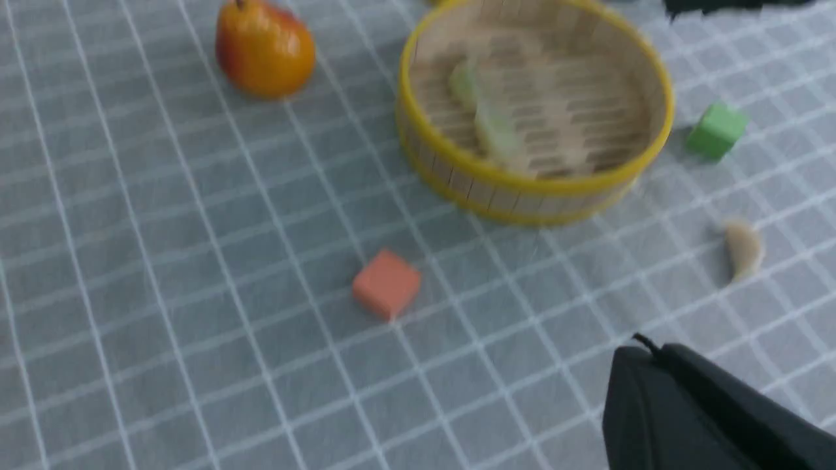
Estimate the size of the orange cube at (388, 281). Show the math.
Real size ≈ 4.2 cm
Edges: (368, 308), (405, 262)
Apparent size = sqrt((405 - 368)^2 + (308 - 262)^2) = 59 px
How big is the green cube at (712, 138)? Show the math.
Real size ≈ 4.4 cm
Edges: (702, 154), (732, 110)
Apparent size = sqrt((732 - 702)^2 + (154 - 110)^2) = 53 px
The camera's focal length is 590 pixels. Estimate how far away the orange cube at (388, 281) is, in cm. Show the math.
Distance from the camera = focal length * real size / apparent size = 590 * 4.2 / 59 = 42.0 cm
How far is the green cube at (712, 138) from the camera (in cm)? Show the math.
Distance from the camera = focal length * real size / apparent size = 590 * 4.4 / 53 = 49.0 cm
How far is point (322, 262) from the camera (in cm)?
45.1
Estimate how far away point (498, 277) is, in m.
0.461
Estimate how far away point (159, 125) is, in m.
0.495
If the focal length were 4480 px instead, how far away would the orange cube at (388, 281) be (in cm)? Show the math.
Distance from the camera = focal length * real size / apparent size = 4480 * 4.2 / 59 = 318.9 cm
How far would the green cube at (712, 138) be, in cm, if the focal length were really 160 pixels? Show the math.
Distance from the camera = focal length * real size / apparent size = 160 * 4.4 / 53 = 13.3 cm
